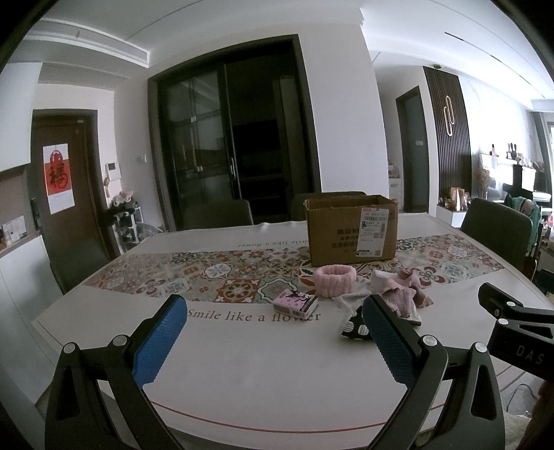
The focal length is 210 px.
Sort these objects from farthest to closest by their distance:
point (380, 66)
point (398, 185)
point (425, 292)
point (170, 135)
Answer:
point (398, 185) → point (380, 66) → point (170, 135) → point (425, 292)

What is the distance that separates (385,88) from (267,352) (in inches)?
170.65

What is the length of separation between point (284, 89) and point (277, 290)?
182.9 cm

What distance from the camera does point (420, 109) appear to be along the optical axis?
2181 millimetres

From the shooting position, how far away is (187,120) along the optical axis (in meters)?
1.74

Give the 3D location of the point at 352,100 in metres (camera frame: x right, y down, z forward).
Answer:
(0.633, -1.102, 1.397)

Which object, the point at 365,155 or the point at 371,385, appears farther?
the point at 365,155

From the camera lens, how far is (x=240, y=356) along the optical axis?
293 mm

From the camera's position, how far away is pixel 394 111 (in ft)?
9.60

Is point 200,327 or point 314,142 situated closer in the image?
point 200,327

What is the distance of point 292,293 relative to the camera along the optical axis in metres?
0.40

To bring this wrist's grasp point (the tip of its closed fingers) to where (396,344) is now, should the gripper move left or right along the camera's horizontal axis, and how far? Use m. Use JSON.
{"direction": "right", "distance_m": 0.050}

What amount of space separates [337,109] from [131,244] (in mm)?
2363

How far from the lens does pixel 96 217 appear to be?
1698 millimetres

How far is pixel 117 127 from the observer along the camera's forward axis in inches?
67.28

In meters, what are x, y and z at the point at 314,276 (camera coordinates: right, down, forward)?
(0.080, 0.081, 0.415)

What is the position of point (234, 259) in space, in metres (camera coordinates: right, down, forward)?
(-0.122, 0.075, 0.647)

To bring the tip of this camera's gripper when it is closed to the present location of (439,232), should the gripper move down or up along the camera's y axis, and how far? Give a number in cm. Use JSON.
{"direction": "up", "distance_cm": 4.5}

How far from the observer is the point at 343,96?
1.40m

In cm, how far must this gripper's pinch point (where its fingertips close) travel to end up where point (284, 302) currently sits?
26.5

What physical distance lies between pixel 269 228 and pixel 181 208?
1.51 metres

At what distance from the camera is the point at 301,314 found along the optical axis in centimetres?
35.5

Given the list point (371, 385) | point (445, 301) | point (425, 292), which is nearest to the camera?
point (371, 385)

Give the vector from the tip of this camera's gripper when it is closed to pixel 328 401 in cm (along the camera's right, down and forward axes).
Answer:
(6.7, 17.3, 7.0)

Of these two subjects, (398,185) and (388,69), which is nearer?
(388,69)

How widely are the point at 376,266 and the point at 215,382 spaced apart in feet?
1.46

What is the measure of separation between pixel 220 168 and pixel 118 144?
1336 mm
